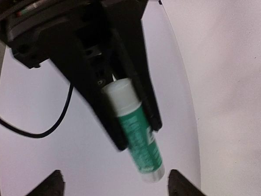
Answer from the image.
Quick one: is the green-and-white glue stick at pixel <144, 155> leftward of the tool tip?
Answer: No.
